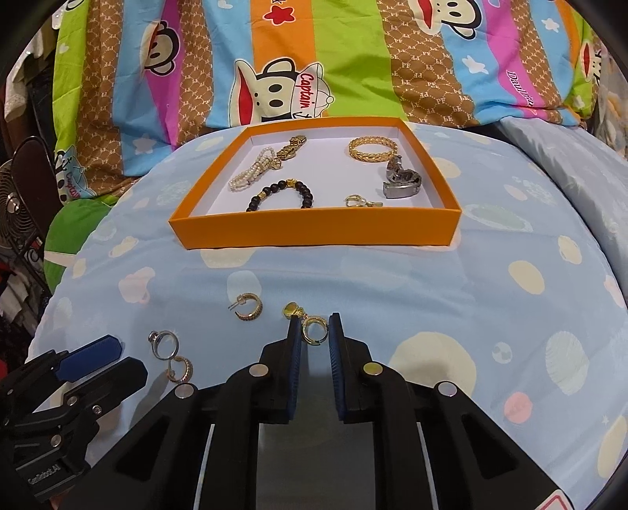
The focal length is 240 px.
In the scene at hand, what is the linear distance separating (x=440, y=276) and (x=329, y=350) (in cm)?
8.3

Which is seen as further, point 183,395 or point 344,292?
point 344,292

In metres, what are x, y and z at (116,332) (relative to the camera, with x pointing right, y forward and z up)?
(-0.158, 0.139, -0.054)

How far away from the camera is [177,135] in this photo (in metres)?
0.470

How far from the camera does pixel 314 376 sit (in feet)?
0.369

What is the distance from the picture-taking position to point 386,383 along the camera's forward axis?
0.071 metres

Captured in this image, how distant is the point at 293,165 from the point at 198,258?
146mm

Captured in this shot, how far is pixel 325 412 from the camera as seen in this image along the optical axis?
0.329ft

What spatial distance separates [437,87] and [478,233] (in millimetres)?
363

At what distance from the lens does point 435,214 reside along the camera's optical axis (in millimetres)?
136

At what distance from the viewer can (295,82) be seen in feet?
1.291

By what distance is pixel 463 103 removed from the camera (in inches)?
11.96

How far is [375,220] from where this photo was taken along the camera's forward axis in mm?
145

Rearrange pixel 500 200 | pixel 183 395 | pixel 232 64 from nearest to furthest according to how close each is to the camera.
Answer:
pixel 183 395, pixel 500 200, pixel 232 64

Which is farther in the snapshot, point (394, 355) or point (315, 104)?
point (315, 104)

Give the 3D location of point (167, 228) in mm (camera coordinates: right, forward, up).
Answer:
(-149, 212, 36)

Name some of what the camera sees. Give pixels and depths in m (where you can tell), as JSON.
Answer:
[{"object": "fan", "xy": [16, 196]}, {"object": "orange tray", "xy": [314, 232], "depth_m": 0.157}, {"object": "gold hoop earring", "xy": [247, 310]}, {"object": "gold drop earring", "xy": [312, 330], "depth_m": 0.129}, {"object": "striped cartoon-monkey blanket", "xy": [314, 59], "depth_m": 0.361}, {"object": "silver ring", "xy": [163, 343]}]
